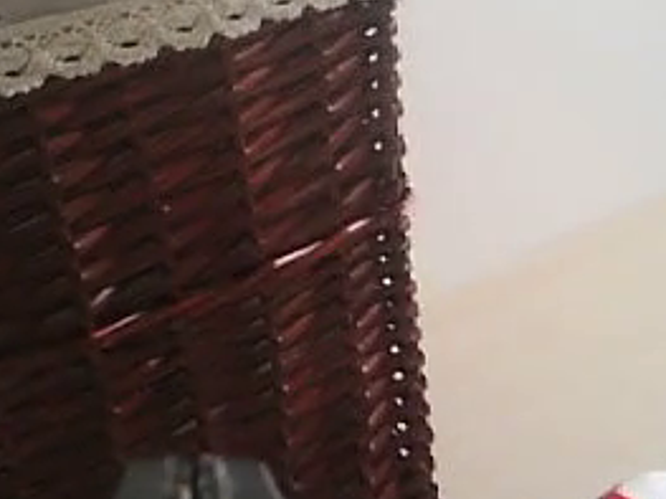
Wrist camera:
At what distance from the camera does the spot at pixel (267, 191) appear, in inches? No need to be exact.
~21 in
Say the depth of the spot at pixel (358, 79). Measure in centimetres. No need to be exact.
~55 cm
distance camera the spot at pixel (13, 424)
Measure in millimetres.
~485 mm
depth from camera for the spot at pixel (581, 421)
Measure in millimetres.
~775 mm
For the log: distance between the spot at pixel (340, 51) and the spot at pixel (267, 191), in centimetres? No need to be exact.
~7 cm
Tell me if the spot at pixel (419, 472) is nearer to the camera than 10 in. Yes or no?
no
